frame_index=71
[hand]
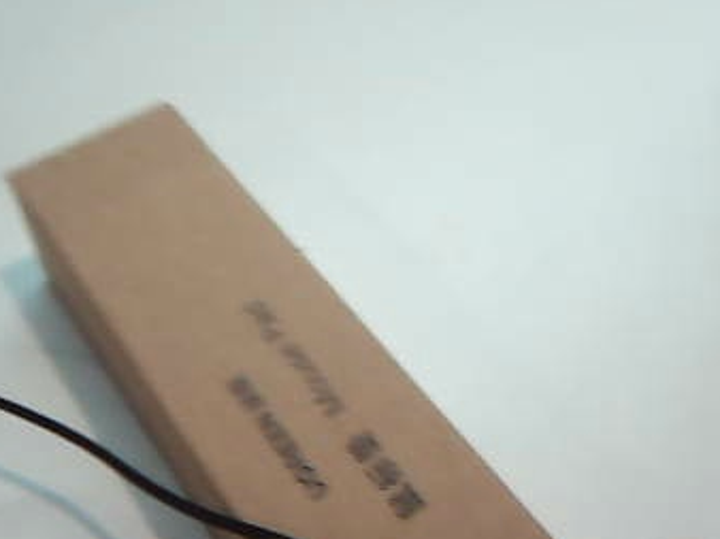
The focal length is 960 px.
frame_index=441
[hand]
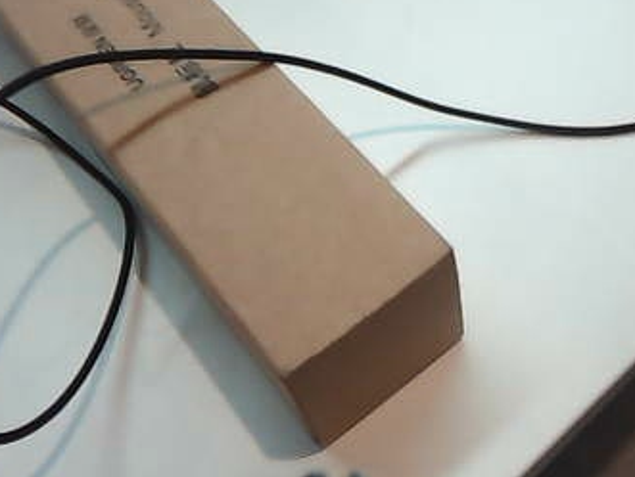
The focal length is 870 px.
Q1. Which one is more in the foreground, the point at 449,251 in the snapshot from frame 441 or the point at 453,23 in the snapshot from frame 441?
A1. the point at 449,251 in the snapshot from frame 441

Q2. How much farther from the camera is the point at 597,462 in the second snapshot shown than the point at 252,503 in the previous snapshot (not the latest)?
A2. 73.2 cm

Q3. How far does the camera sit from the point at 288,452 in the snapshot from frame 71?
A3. 27.8 cm

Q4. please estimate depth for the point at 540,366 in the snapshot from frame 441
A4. 31.6 cm

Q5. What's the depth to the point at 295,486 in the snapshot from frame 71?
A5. 27.2 cm

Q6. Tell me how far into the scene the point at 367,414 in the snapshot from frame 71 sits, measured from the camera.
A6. 28.6 cm

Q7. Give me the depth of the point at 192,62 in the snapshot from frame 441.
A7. 32.1 cm

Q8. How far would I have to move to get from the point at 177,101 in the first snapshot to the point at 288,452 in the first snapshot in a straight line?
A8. 24.2 cm

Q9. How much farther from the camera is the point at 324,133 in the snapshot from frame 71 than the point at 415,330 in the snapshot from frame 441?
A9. 16.1 cm

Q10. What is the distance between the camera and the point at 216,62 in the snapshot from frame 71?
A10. 48.4 cm

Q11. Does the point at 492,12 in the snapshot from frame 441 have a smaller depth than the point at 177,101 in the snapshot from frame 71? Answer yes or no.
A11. yes

